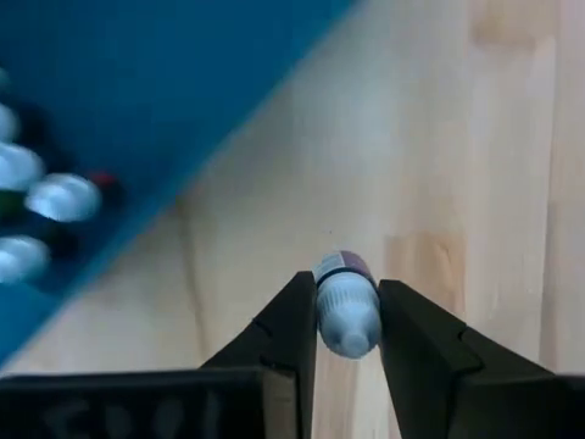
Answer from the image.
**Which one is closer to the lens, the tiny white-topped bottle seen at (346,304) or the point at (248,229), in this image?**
The tiny white-topped bottle seen at (346,304) is nearer.

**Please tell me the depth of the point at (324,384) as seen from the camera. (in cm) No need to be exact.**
It's 22 centimeters away.

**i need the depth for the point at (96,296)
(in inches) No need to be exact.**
Depth: 8 inches.

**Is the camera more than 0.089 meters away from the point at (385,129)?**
yes

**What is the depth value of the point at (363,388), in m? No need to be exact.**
Maybe 0.22 meters.

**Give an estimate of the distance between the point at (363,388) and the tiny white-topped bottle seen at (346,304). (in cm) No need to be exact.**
Roughly 15 centimeters in a straight line.

